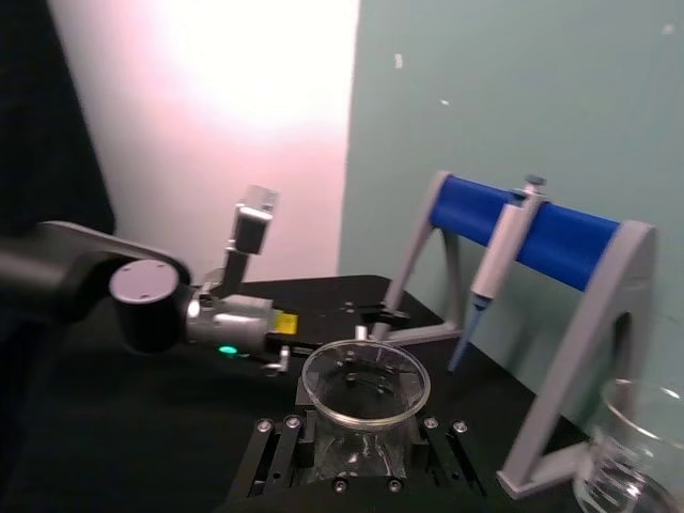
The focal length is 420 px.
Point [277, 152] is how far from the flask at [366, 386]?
Around 37.9 inches
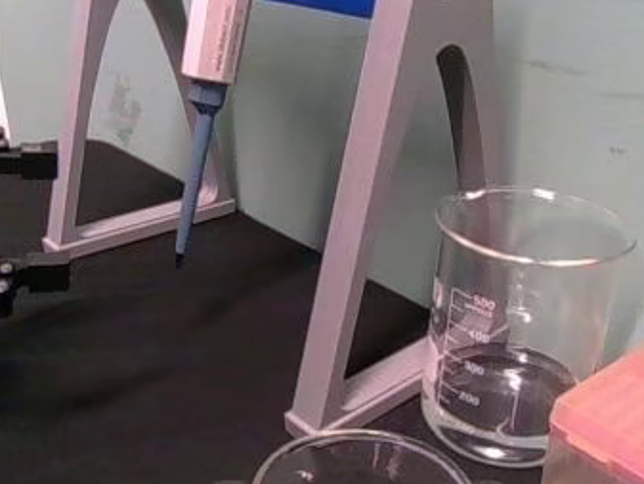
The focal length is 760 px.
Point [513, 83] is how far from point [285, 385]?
Around 8.4 inches
